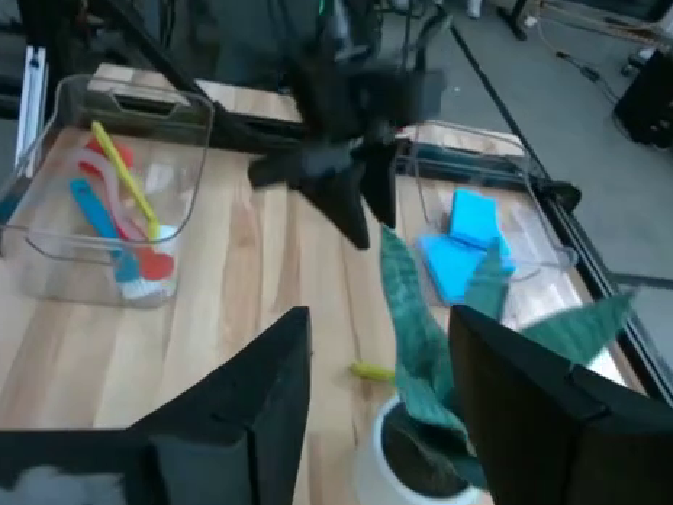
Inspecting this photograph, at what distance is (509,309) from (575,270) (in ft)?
0.525

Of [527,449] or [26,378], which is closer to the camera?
[527,449]

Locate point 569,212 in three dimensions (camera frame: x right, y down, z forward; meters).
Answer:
(0.388, -0.067, 0.782)

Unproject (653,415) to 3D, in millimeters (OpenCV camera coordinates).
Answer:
(41, 21, 60)

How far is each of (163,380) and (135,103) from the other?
15.55 inches

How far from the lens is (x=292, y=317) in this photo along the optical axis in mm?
100

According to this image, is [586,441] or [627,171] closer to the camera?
[586,441]

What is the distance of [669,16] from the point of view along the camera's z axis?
4.749 meters

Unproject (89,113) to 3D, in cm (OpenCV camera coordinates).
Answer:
(-32.5, -18.2, 62.5)

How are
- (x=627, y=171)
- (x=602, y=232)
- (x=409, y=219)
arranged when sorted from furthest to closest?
(x=627, y=171)
(x=602, y=232)
(x=409, y=219)

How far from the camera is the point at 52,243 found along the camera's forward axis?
0.402 metres

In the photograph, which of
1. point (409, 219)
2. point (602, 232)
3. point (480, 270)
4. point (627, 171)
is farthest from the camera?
point (627, 171)

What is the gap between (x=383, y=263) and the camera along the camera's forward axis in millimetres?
313

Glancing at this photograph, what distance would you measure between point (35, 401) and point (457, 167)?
62.3cm

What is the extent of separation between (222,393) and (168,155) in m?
0.633

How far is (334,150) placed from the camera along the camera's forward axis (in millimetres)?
322

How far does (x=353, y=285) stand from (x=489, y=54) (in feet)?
11.933

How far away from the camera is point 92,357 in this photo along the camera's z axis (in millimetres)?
427

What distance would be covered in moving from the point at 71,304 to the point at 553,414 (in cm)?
48.9

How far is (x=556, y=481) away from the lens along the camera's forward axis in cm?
6.4

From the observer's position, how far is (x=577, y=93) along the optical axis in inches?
137.50

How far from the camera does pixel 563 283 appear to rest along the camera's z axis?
650 millimetres

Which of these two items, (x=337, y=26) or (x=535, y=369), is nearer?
(x=535, y=369)
